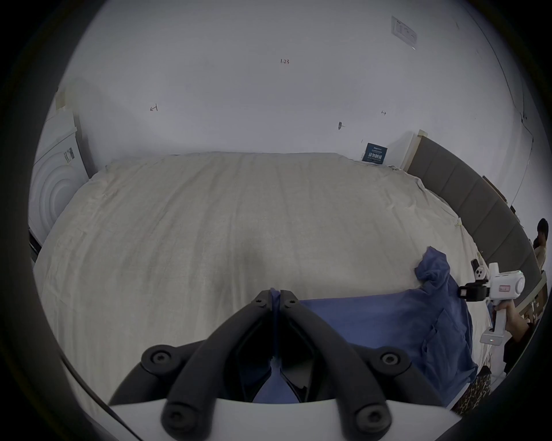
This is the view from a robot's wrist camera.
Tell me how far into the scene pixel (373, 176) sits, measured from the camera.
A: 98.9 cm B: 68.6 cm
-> B
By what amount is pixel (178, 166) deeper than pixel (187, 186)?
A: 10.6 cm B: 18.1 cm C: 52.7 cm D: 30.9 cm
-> A
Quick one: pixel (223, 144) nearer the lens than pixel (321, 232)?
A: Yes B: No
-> B
